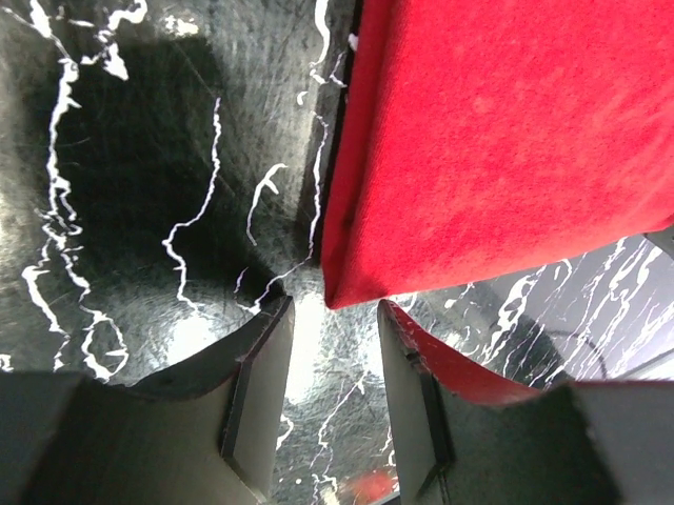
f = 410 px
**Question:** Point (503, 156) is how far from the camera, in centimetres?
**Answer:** The camera is 14.1 cm from point (503, 156).

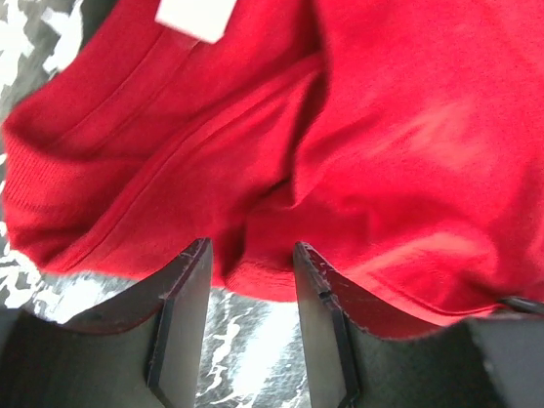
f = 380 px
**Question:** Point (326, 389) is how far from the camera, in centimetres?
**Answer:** The camera is 8.2 cm from point (326, 389).

